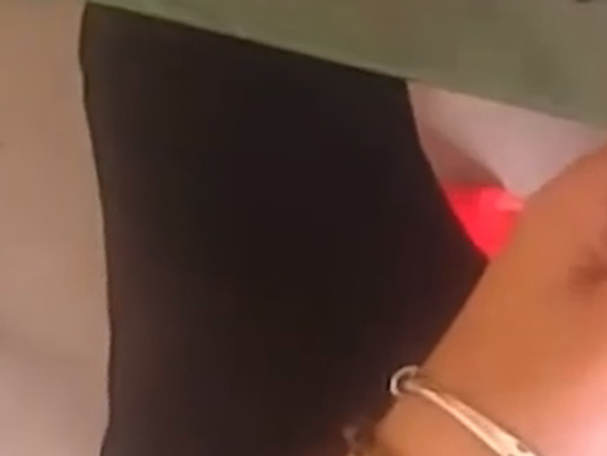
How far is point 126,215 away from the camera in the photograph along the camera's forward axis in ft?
1.756

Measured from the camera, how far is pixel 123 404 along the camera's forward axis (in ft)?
1.681

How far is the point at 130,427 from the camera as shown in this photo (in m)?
0.511

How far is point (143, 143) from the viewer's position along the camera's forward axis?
526mm

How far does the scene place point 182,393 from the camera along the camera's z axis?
516 mm

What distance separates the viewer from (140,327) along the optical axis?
1.691 ft

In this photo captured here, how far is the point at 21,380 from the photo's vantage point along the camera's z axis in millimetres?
1088

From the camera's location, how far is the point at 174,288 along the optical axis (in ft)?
1.707

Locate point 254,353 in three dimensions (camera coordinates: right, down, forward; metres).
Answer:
(-0.020, 0.052, 0.524)

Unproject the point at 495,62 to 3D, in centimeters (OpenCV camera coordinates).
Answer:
(5.8, -5.0, 36.6)

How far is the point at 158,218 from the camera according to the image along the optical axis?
52.5cm
